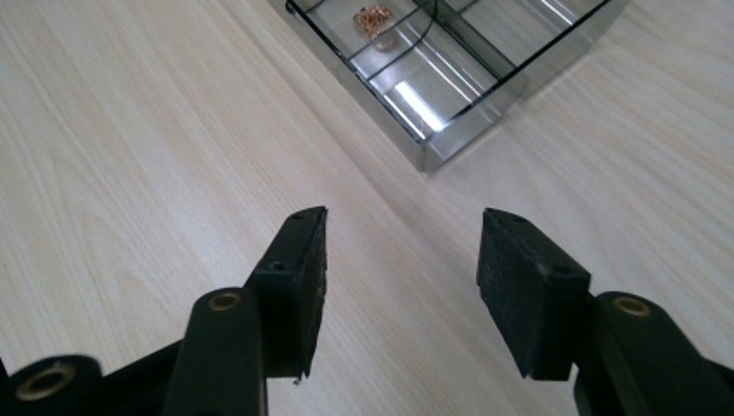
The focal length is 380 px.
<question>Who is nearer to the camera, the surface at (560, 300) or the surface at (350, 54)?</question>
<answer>surface at (560, 300)</answer>
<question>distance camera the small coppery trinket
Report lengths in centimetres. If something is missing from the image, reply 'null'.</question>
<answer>20.8</answer>
